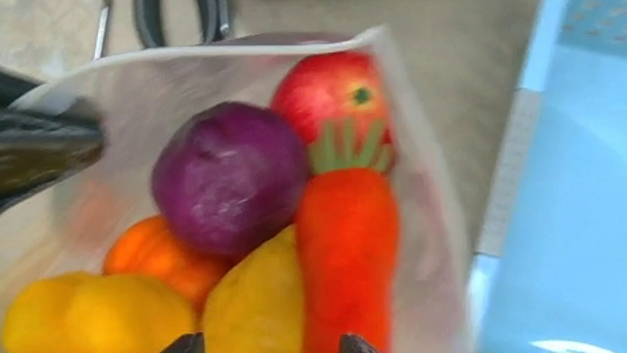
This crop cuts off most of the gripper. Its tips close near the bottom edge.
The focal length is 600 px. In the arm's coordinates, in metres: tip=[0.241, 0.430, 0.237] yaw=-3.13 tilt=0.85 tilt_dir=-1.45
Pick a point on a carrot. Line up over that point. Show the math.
Carrot: at (361, 280)
Going straight down, the gripper lands at: (296, 311)
Offset right in the image ≈ 0.024 m
Offset up in the image ≈ 0.014 m
Image right, in the arm's axes = (cos(yaw), sin(yaw)) = (cos(-3.13), sin(-3.13)) = (-1.000, -0.012)
Image up, in the arm's axes = (-sin(yaw), cos(yaw)) = (0.012, -1.000)
Move = offset right × image right + offset up × image up = 0.024 × (-1.000, -0.012) + 0.014 × (0.012, -1.000) = (-0.024, -0.014) m
Goal = tip + move = (0.241, 0.430) + (-0.024, -0.014) = (0.217, 0.416) m
Distance to move = √((-0.024)² + (-0.014)²) = 0.028 m
Lined up already (within 0.02 m)? 0.028 ≥ 0.02, so no
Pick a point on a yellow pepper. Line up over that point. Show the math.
Yellow pepper: at (88, 324)
Going straight down, the gripper lands at: (296, 311)
Offset right in the image ≈ -0.075 m
Offset up in the image ≈ -0.002 m
Image right, in the arm's axes = (cos(yaw), sin(yaw)) = (cos(-3.13), sin(-3.13)) = (-1.000, -0.012)
Image up, in the arm's axes = (-sin(yaw), cos(yaw)) = (0.012, -1.000)
Move = offset right × image right + offset up × image up = -0.075 × (-1.000, -0.012) + (-0.002) × (0.012, -1.000) = (0.075, 0.003) m
Goal = tip + move = (0.241, 0.430) + (0.075, 0.003) = (0.316, 0.433) m
Distance to move = √(0.075² + 0.003²) = 0.075 m
Lined up already (within 0.02 m)? 0.075 ≥ 0.02, so no
